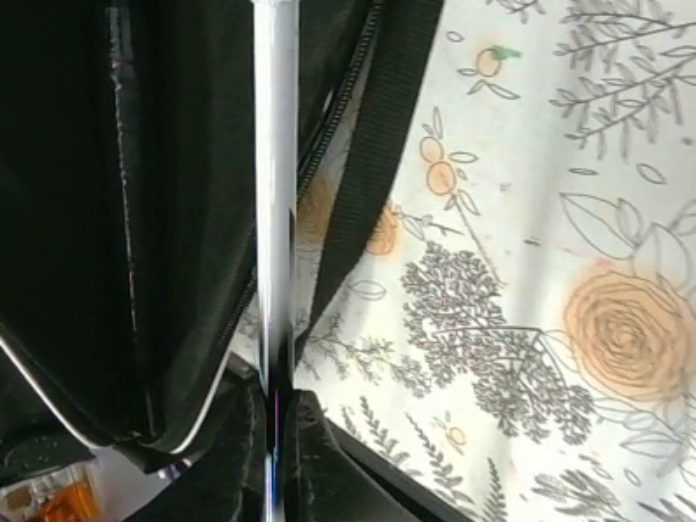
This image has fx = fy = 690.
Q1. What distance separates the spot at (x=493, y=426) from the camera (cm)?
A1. 25.2 centimeters

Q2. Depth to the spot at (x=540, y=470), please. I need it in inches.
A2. 9.5 inches

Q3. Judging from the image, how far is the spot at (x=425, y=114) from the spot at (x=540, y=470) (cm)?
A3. 12.8 centimeters

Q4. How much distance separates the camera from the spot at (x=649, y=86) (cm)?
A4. 17.6 centimeters

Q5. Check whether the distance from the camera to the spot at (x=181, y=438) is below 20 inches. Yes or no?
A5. yes

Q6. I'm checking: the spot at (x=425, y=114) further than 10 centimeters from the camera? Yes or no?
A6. yes

